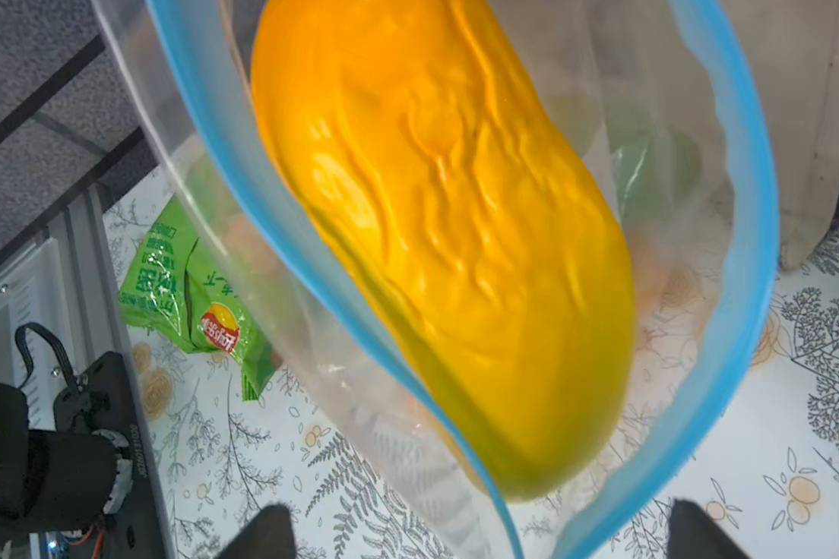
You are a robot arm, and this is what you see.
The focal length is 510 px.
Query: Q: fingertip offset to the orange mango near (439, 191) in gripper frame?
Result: 0.6 cm left, then 5.5 cm up, then 2.2 cm forward
